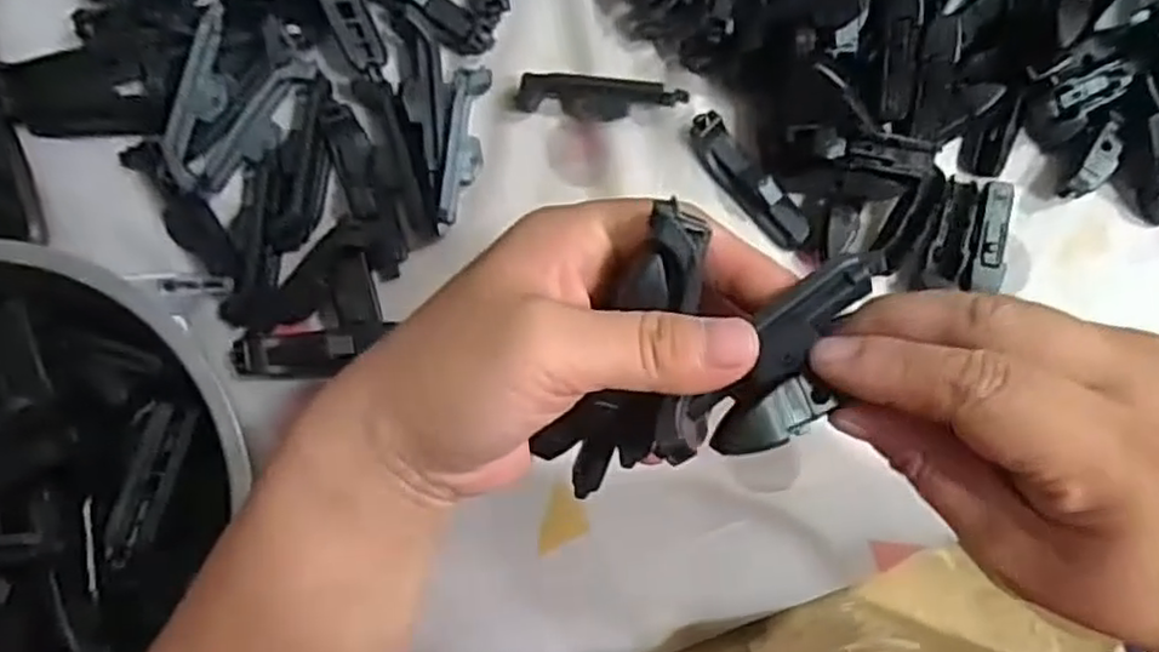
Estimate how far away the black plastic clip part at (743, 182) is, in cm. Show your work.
Edges: (692, 120), (806, 253)
True size ≈ 7.9 cm
Size in pixels = √((806 - 692)² + (253 - 120)²) = 175 px
Focal length ≈ 800 px
Depth = focal length × true size / size in pixels = 800 × 7.9 / 175 = 36.1 cm
